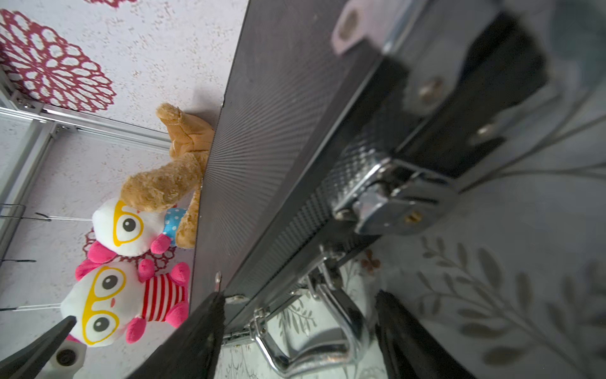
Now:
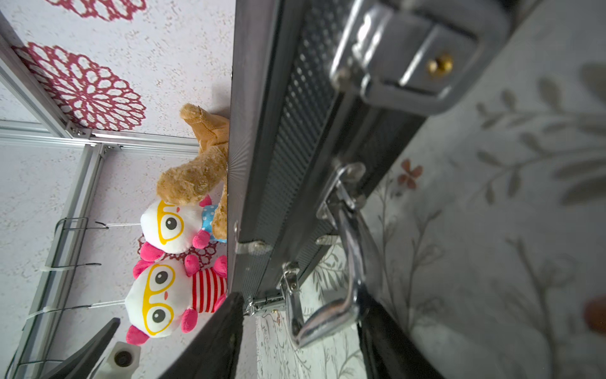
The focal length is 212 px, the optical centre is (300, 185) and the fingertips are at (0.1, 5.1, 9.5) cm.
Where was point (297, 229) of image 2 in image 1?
[276, 286]
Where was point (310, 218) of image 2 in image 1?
[290, 280]
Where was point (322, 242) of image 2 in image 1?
[295, 293]
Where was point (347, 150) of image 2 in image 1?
[333, 241]
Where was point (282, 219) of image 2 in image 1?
[266, 281]
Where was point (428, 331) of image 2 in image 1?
out of view
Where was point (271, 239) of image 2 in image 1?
[251, 293]
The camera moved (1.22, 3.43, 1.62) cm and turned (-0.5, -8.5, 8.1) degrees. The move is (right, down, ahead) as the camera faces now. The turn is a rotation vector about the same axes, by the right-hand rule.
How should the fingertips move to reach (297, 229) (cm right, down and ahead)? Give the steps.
In image 1: (276, 286)
Lens distortion: small, but non-square pixels can throw off triangulation
Estimated depth ≈ 10.7 cm
Right of the camera = (x - centre x) * depth / focal length = (297 - 300) * 10.7 / 212 = -0.2 cm
Down from the camera = (y - centre y) * depth / focal length = (229 - 185) * 10.7 / 212 = 2.2 cm
From the fingertips = (right, down, depth) - fingertips = (-0.2, 2.2, 10.7) - (0.1, 5.1, 9.5) = (-0.3, -2.9, 1.2) cm
Would closing now pinch that exact spot? no
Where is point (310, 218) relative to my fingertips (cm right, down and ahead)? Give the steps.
In image 1: (290, 280)
Lens distortion: small
With the camera's turn undone = (290, 280) rotated by (0.5, 8.5, -8.1) degrees = (335, 277)
Parallax in y = 277 - 218 = 59 px
Pixels from centre = 277 - 185 = 92 px
Depth = (focal length * move down - pixels from centre * move ahead) / parallax = (212 * 3.43 - 92 * 1.62) / 59 = (727.16 - 149.04) / 59 = 578.12 / 59 = 9.8 cm
Right of the camera = (x - centre x) * depth / focal length = (310 - 300) * 9.8 / 212 = 0.5 cm
Down from the camera = (y - centre y) * depth / focal length = (218 - 185) * 9.8 / 212 = 1.5 cm
From the fingertips = (right, down, depth) - fingertips = (0.5, 1.5, 9.8) - (0.1, 5.1, 9.5) = (0.4, -3.6, 0.3) cm
Would closing now pinch that exact spot? no
